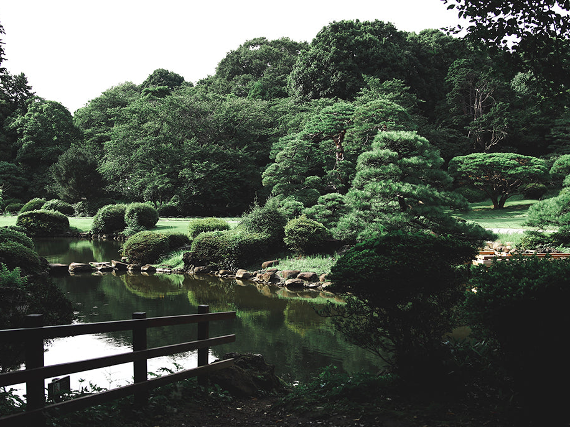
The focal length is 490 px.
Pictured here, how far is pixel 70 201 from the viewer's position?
3754 centimetres

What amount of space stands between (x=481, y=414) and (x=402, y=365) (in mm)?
896

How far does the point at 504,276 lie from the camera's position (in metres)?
3.71

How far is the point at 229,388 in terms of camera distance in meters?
5.06

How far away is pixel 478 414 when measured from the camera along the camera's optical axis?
3820 mm

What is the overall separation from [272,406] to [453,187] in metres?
30.4

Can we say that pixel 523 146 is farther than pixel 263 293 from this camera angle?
Yes

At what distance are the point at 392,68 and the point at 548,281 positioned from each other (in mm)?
34475

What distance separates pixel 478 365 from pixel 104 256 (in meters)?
19.5

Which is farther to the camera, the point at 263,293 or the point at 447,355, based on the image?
the point at 263,293

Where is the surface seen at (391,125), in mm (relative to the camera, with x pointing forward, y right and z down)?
(21637, 4630, -3844)

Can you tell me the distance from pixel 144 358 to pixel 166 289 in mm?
10835

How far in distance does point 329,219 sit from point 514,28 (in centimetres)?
1223

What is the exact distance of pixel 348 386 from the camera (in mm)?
4674

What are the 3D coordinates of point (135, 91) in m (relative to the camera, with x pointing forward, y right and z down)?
(55.16, -17.14, -14.07)

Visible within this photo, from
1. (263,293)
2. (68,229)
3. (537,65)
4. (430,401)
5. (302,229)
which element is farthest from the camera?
(68,229)

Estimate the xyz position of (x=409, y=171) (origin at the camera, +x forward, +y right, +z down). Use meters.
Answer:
(14.43, 3.63, -1.23)

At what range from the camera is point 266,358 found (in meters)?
7.86

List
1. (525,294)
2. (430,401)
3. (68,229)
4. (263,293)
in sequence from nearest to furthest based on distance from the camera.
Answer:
(525,294) < (430,401) < (263,293) < (68,229)

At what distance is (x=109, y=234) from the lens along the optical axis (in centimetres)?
2800

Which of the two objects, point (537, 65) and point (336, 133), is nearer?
point (537, 65)

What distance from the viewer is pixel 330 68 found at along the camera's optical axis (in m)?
35.3

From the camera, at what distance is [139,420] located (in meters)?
3.86
